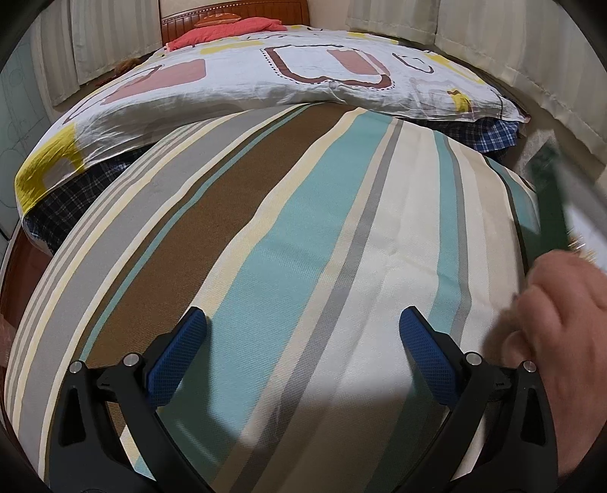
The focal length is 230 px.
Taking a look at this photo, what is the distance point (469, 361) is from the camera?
61mm

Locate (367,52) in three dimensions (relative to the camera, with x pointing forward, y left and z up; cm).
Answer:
(42.1, -15.7, 48.0)

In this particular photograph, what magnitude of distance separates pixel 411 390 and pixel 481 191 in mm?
198

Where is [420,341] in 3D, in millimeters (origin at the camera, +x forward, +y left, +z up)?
(87, -51, -42)

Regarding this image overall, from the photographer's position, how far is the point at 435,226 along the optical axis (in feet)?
0.489

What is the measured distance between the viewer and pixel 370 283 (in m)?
0.123

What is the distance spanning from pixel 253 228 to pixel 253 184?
0.044 meters

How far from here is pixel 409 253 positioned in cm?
13.4

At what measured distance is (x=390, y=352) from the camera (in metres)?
0.102

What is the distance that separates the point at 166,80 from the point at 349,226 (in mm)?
386

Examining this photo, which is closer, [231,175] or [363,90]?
[231,175]

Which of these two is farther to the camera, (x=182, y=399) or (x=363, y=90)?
(x=363, y=90)

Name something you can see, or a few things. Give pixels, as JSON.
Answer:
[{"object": "blurred dark green flat case", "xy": [550, 197]}]

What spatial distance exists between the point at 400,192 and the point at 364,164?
0.142ft

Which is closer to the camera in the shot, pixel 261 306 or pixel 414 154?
pixel 261 306

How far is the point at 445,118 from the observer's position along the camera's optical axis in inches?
16.63

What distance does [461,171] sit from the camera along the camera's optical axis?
0.197 m

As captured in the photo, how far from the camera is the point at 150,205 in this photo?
6.37 inches
